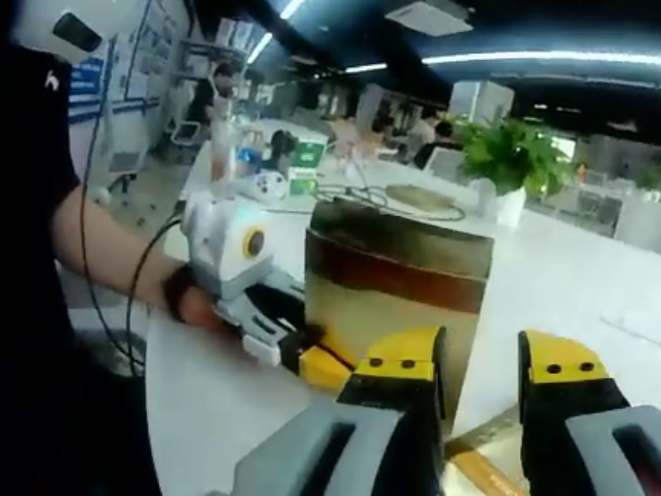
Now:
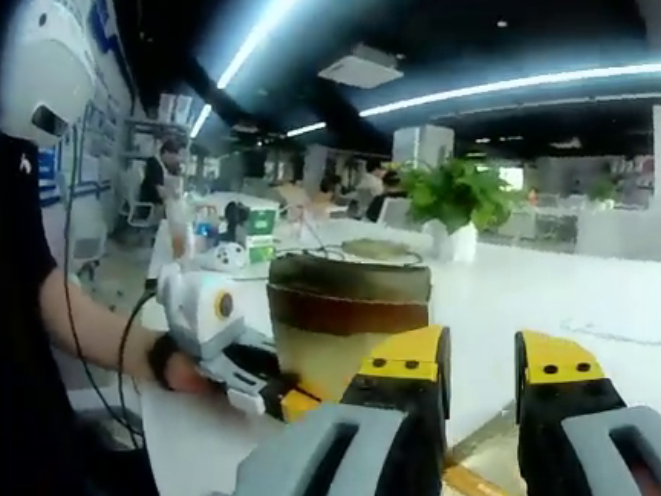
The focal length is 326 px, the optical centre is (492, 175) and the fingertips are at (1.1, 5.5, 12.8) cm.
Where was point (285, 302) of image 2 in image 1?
[320, 250]
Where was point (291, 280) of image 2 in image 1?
[332, 229]
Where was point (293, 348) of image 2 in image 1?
[322, 298]
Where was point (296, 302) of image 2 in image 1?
[330, 251]
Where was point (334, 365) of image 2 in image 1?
[364, 322]
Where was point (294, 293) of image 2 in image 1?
[331, 242]
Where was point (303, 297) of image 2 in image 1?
[340, 249]
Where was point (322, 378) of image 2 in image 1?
[348, 335]
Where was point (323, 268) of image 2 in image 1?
[367, 219]
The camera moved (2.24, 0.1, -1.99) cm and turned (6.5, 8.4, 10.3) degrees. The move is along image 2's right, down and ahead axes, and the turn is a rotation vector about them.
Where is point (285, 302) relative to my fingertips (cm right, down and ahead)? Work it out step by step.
Same point in image 1: (320, 250)
Lens distortion: too large to triangulate
Estimated depth: about 18.2 cm
Right of the camera: about -14.6 cm
Down from the camera: about 8.9 cm
Offset = (right, down, depth) - fingertips = (-14.6, 8.9, 18.2) - (1.1, 5.5, 12.8) = (-15.7, 3.4, 5.4) cm
Would closing now pinch that exact spot? no
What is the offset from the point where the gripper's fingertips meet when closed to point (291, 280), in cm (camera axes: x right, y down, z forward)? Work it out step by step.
Same point in image 1: (332, 229)
Lens distortion: too large to triangulate
Estimated depth: about 18.7 cm
Right of the camera: about -14.1 cm
Down from the camera: about 7.4 cm
Offset = (right, down, depth) - fingertips = (-14.1, 7.4, 18.7) - (1.1, 5.5, 12.8) = (-15.2, 1.9, 5.9) cm
Would closing now pinch that exact spot? no
